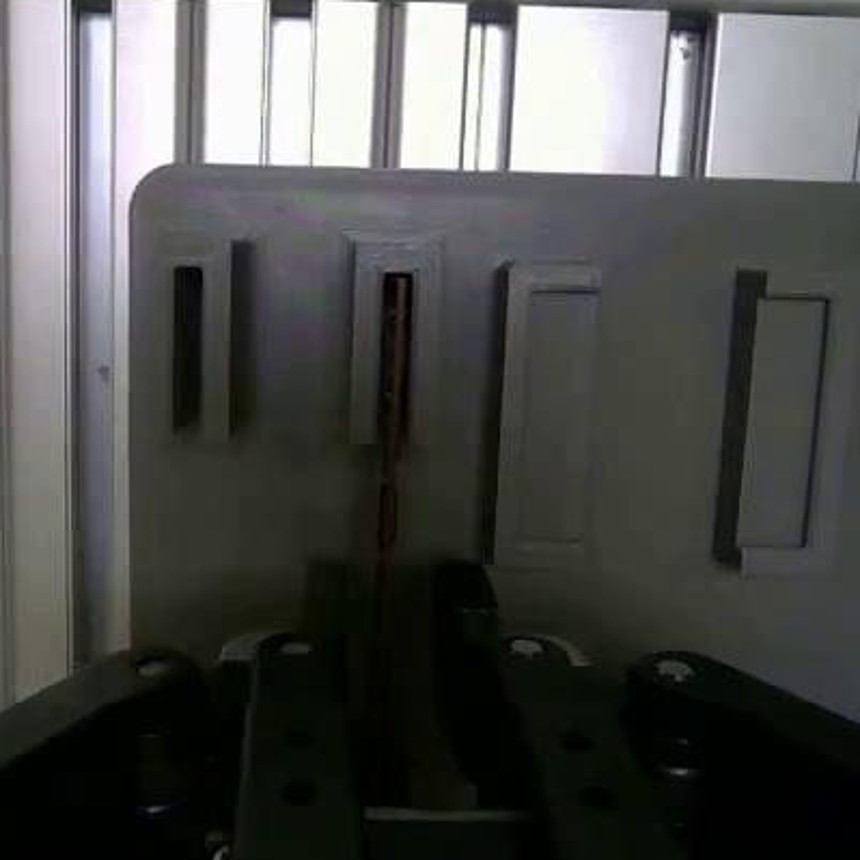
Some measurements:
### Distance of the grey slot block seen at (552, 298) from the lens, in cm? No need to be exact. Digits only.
16

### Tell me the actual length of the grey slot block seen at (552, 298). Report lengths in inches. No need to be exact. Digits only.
2

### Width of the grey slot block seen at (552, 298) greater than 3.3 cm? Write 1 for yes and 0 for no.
0

